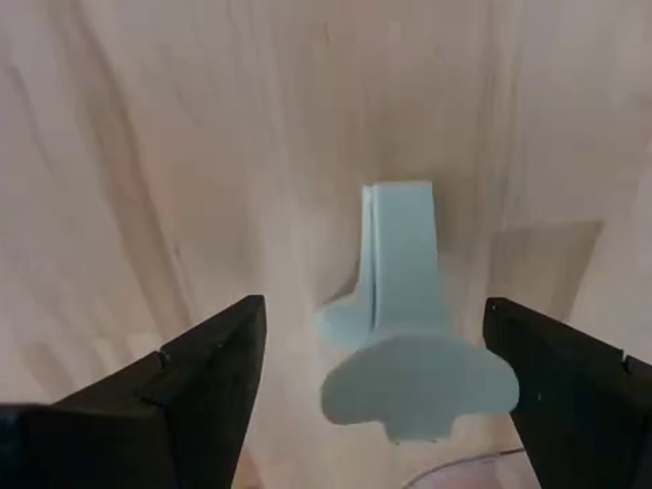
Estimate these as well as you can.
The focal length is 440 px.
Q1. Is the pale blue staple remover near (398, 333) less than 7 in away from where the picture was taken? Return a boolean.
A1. true

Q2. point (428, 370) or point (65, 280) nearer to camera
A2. point (428, 370)

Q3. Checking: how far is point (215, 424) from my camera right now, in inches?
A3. 2.9

